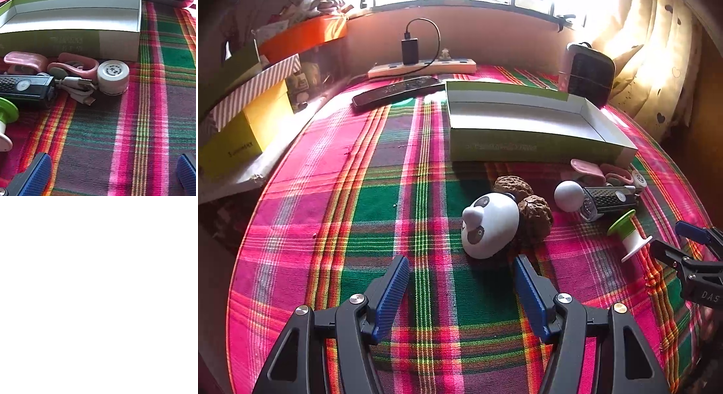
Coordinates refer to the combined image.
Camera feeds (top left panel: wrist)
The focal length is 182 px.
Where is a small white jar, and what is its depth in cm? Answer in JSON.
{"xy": [113, 77], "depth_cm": 14.3}
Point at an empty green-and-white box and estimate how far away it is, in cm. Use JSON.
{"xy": [67, 21], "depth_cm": 24.4}
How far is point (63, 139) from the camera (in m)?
0.130
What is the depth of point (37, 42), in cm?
17.6
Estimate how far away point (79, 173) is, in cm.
11.4
